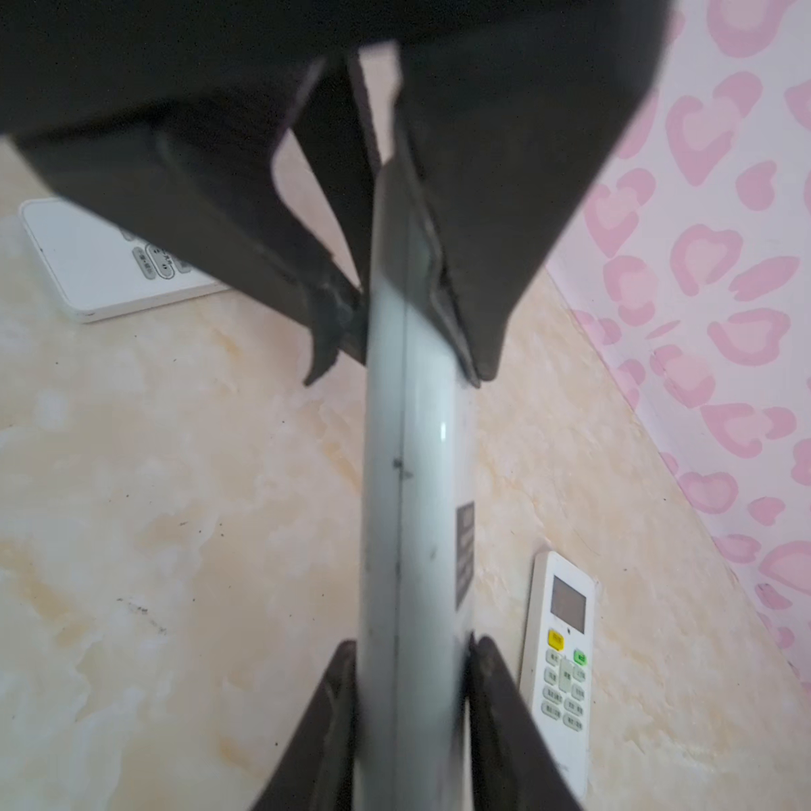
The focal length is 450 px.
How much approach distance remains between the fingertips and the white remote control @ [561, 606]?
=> About 16.3 centimeters along the axis.
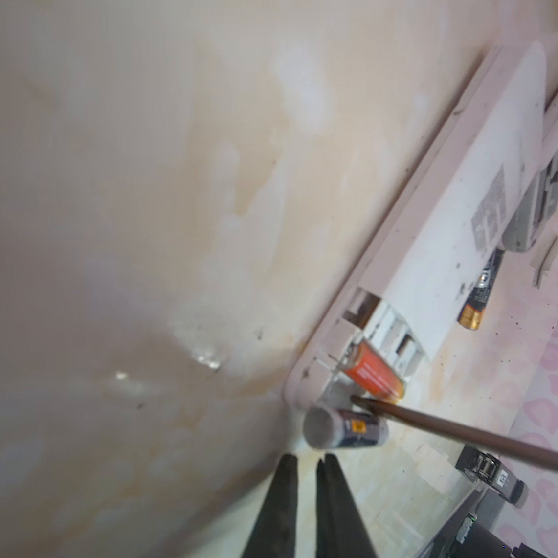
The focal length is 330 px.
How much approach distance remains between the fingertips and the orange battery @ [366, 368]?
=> About 0.9 centimeters along the axis.
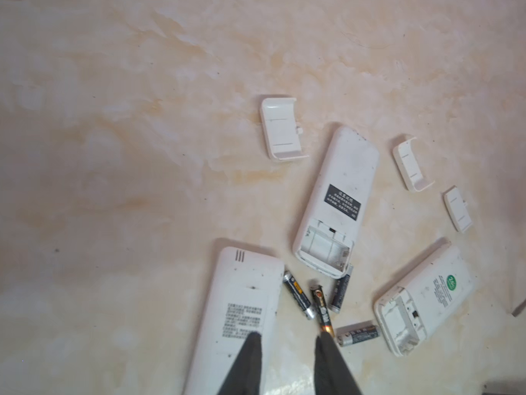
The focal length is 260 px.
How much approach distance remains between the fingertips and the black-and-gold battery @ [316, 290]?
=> About 10.4 centimeters along the axis.
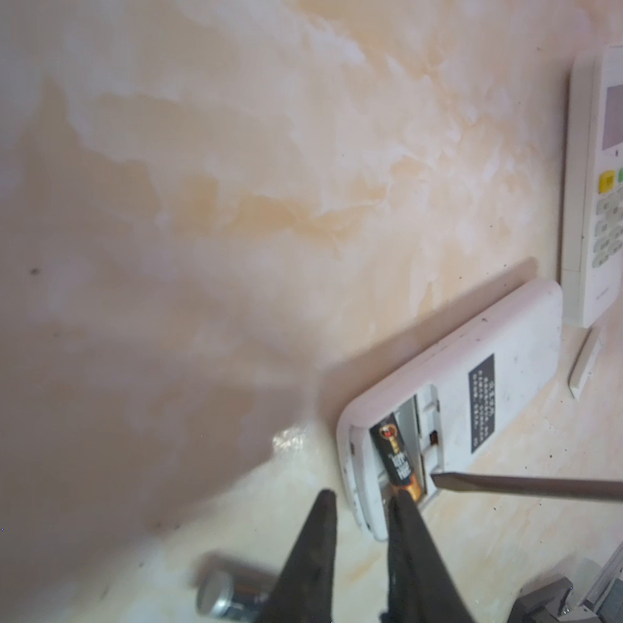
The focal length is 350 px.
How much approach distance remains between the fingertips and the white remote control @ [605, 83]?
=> About 11.8 centimeters along the axis.
